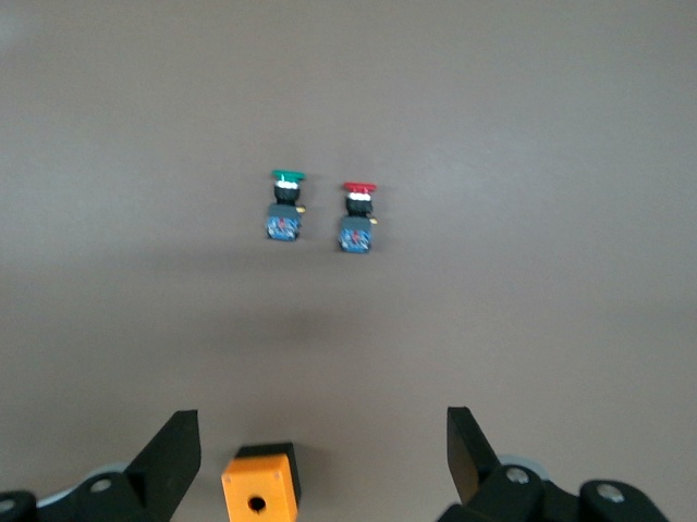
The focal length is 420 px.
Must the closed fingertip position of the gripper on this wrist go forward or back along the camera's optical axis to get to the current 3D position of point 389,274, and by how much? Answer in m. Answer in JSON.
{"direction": "forward", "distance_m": 0.339}

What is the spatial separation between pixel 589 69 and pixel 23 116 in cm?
66.7

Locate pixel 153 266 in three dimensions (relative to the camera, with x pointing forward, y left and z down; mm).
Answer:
(526, 248, 5)

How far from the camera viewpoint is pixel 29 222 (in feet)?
1.744

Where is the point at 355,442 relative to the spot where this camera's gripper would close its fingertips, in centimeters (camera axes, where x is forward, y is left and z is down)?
(37.0, -1.6, 16.8)

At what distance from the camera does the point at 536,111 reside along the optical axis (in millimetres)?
464

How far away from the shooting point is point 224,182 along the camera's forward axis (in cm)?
50.5

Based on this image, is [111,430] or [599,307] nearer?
[599,307]

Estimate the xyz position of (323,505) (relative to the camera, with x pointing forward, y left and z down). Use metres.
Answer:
(0.549, 0.036, 0.318)

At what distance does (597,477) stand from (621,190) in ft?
1.142

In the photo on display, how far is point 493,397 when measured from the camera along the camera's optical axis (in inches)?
20.09

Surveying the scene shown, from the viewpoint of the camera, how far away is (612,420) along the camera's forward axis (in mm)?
501

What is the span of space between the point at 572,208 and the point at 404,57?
25.4 centimetres

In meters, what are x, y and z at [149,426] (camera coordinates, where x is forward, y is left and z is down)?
(0.555, 0.267, 0.218)

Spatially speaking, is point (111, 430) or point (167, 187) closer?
point (167, 187)

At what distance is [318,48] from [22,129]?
1.249 feet

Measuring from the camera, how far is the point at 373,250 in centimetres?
50.1

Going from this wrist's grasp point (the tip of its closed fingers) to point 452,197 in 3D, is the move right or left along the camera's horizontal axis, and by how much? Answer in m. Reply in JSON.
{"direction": "right", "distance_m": 0.127}

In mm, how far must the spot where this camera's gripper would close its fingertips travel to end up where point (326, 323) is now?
354

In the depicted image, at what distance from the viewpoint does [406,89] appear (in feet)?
1.552

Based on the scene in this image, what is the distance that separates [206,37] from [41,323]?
0.421m

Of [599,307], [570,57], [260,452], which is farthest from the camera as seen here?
[260,452]

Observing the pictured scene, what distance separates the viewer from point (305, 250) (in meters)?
0.508

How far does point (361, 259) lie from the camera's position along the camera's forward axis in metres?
0.503

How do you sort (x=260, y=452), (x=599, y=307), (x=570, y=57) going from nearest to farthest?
(x=570, y=57)
(x=599, y=307)
(x=260, y=452)

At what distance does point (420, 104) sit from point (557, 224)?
20.6 centimetres

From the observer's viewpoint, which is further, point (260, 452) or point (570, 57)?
point (260, 452)
